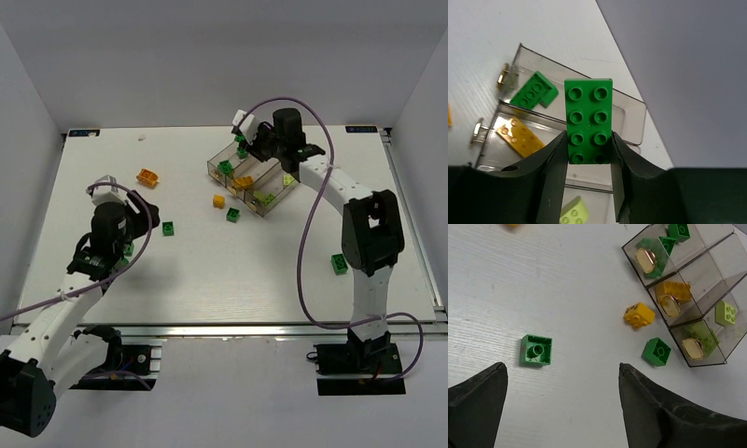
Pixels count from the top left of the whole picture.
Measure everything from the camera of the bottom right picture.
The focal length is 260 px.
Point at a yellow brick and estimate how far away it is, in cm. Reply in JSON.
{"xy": [639, 315], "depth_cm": 37.5}
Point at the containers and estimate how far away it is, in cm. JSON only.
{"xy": [708, 278], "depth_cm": 52.3}
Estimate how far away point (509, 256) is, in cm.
33.0
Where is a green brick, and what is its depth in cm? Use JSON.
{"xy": [656, 351], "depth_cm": 38.9}
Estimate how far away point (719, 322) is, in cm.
50.0
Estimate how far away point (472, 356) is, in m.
0.285
